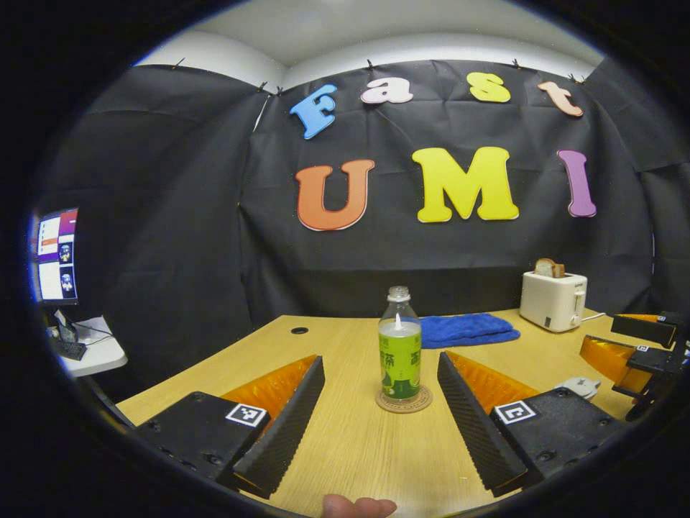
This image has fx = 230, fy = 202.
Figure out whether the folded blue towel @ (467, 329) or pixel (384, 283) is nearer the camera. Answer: The folded blue towel @ (467, 329).
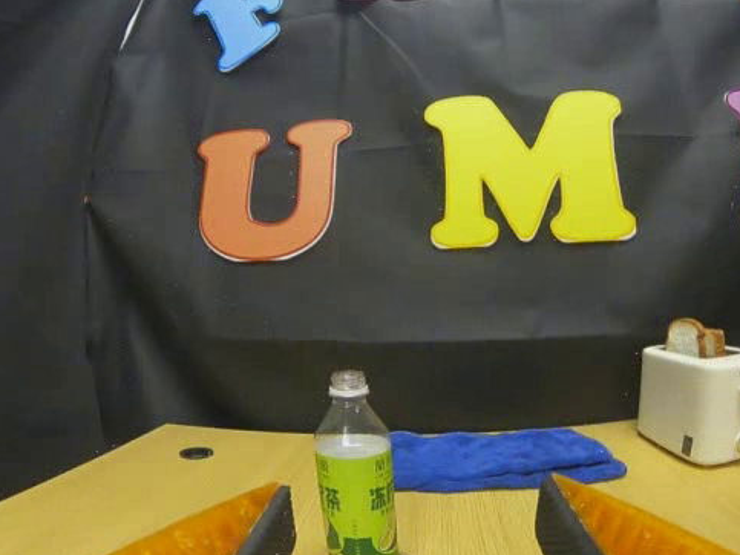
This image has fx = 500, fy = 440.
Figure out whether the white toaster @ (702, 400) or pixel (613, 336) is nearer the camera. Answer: The white toaster @ (702, 400).
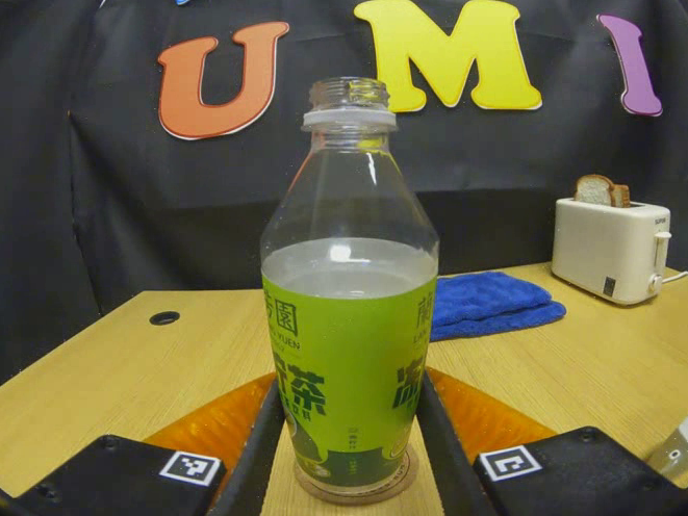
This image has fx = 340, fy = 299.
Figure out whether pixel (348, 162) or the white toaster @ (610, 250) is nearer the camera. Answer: Pixel (348, 162).
